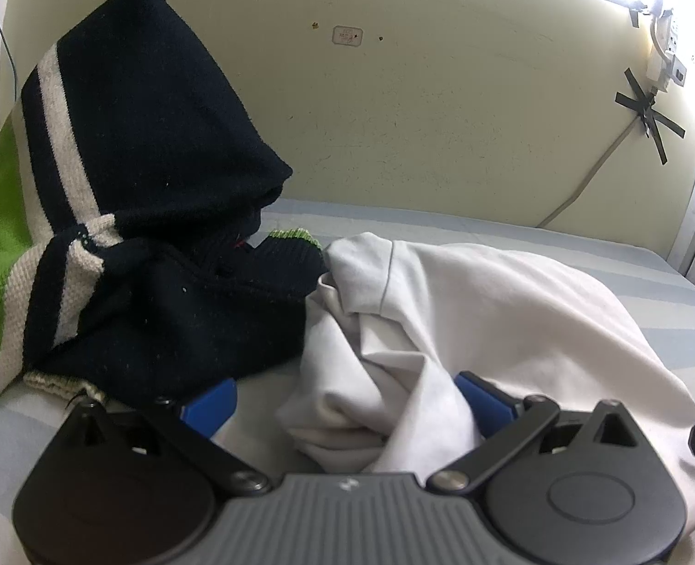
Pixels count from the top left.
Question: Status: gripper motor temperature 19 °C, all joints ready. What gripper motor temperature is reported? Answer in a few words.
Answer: 19 °C

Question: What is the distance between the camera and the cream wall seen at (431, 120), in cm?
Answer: 41.6 cm.

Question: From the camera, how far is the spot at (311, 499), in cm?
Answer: 5.4 cm.

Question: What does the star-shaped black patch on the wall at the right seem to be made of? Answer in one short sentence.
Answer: It seems to be made of strips of black tape.

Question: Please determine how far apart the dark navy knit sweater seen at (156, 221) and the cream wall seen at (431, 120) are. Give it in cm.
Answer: 36.6 cm.

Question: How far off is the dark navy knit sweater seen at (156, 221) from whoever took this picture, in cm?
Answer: 20.1 cm.

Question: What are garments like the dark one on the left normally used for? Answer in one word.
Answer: Wearing

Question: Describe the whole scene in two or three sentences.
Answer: Two crumpled pieces of clothing or cloth, one dark with pale stripes and a green section and one white, lie on a striped sheet in front of a pale wall. A cable runs along the wall at the right, near some black tape. The gripper's two dark fingers with blue pads are at the bottom of the view.

